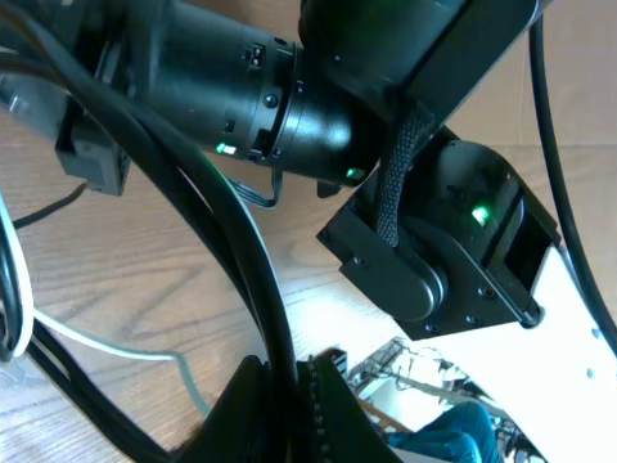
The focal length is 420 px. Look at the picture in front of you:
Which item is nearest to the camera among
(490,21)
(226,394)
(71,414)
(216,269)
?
(226,394)

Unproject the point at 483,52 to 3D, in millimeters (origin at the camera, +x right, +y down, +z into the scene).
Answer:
(55, -56, 132)

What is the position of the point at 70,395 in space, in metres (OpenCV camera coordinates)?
(-0.205, 0.141, 0.346)

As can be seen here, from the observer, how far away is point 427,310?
17.6cm

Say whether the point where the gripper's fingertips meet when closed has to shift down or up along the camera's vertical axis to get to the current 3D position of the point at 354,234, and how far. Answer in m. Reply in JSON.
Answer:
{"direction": "up", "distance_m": 0.033}

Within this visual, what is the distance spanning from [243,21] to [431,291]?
15.82 inches

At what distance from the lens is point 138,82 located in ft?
0.49

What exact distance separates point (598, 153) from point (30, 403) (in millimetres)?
870

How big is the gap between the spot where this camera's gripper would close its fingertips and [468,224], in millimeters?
110

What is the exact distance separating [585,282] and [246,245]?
0.605 feet

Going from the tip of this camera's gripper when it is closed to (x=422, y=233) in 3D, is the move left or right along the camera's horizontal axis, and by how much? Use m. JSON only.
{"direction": "right", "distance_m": 0.051}

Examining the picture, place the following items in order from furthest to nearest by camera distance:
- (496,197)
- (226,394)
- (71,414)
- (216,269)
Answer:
(216,269), (71,414), (496,197), (226,394)

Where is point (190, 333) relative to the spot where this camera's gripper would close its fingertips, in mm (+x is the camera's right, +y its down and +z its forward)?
(-125, 79, 360)

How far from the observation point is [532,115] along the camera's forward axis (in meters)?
0.78

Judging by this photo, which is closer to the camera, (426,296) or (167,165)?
(167,165)

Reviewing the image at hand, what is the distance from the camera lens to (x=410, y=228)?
172 millimetres

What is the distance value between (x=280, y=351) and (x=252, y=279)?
16mm

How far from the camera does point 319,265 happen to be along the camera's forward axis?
632 millimetres

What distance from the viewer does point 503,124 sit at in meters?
0.82

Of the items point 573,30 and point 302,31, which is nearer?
point 302,31

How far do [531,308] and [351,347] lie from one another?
0.59 metres

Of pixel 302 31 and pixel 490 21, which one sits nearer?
pixel 490 21

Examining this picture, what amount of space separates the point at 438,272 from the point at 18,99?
7.30 inches

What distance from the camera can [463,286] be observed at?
17.4 cm

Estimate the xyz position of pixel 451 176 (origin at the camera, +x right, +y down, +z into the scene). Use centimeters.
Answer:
(6.1, -2.3, 18.1)

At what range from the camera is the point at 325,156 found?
0.19 m

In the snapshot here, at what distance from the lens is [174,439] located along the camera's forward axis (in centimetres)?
45.3
